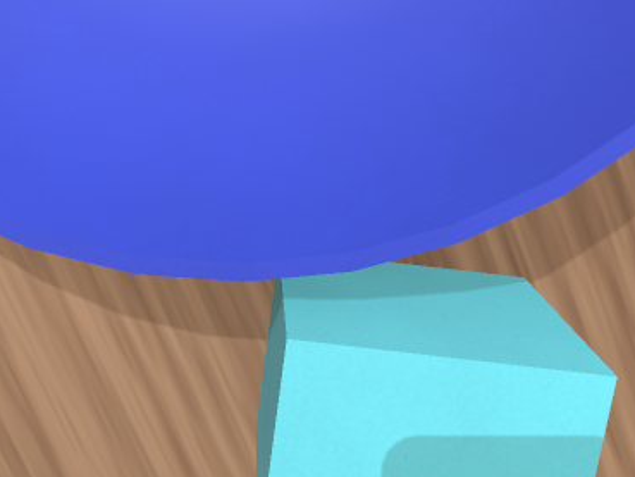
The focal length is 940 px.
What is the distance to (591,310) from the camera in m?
0.192

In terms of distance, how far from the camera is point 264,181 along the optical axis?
0.153m

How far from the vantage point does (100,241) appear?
0.140 metres

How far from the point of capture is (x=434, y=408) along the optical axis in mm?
142

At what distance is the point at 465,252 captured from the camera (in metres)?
0.187

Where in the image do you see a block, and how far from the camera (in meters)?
(429, 427), 0.142 meters

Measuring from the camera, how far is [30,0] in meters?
0.158

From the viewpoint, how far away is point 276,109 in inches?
6.32

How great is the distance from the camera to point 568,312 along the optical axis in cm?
19.2
